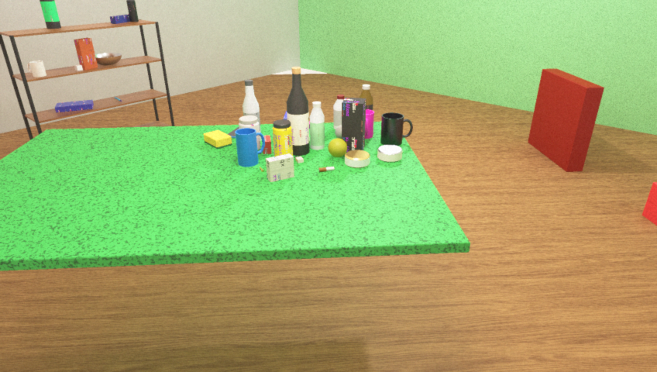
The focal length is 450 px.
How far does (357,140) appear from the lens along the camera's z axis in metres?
1.610

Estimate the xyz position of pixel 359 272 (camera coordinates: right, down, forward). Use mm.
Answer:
(149, 409, 2143)

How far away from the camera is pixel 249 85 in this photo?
1.648m

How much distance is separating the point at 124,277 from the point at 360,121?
4.476 ft

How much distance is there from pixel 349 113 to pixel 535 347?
113.2 cm

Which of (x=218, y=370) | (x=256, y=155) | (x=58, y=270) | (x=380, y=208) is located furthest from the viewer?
(x=58, y=270)

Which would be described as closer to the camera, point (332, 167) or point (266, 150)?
point (332, 167)

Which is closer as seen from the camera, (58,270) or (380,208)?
(380,208)

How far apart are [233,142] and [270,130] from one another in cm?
18.8

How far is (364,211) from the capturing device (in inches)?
48.81

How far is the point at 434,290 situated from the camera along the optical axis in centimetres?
202.3

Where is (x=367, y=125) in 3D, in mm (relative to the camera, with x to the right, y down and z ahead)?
(147, -229, 1702)

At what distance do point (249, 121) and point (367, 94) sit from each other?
500 mm

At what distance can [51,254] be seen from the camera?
106.3 cm

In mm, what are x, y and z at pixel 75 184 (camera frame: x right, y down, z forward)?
(-787, -6, 1407)

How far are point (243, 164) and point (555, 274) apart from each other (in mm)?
1554

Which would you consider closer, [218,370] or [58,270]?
[218,370]

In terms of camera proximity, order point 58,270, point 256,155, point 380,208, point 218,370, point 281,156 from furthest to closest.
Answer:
1. point 58,270
2. point 218,370
3. point 256,155
4. point 281,156
5. point 380,208

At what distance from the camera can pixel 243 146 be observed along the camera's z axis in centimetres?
148.9

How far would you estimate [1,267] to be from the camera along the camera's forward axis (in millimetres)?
1050

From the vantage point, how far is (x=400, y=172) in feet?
4.840

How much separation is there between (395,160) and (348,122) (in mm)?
214

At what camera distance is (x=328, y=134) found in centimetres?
181.0
